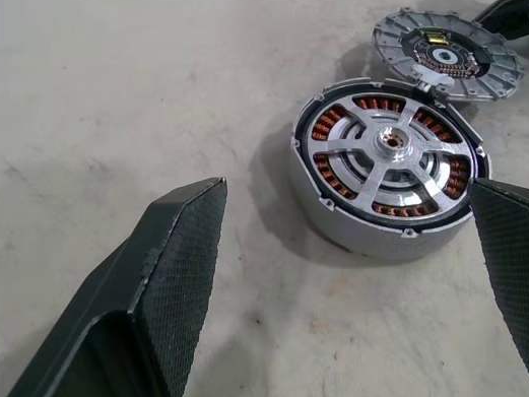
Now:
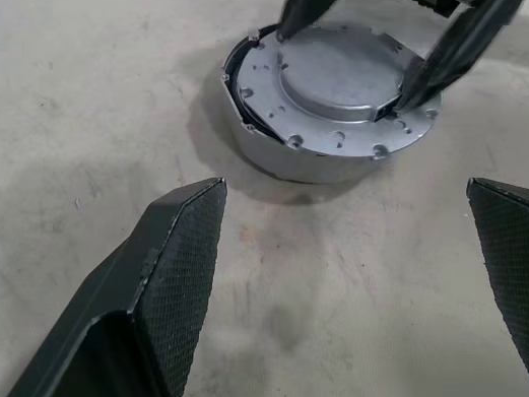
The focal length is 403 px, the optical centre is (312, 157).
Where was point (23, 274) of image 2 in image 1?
hidden
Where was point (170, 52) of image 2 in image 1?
[220, 104]
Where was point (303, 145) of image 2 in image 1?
moved
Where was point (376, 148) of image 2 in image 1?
moved
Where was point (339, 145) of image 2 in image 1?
moved
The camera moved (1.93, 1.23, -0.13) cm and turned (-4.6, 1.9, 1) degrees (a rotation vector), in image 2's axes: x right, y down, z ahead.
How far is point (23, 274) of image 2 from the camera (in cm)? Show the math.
In image 1: hidden, so can't triangulate
Depth ≈ 14.7 cm
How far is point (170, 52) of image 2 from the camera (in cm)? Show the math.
In image 1: (220, 104)
Lens distortion: small
Without the rotation = (220, 104) rotated by (4.6, -1.9, -1) degrees = (203, 72)
Shift in x = 203 - 170 = 33 px
Pixels from centre = 203 - 312 = -109 px
Depth = (focal length × move right - pixels from centre × move ahead) / shift = (403 × 1.93 - (-109) × (-0.13)) / 33 = (777.79 - 14.17) / 33 = 763.62 / 33 = 23.1 cm
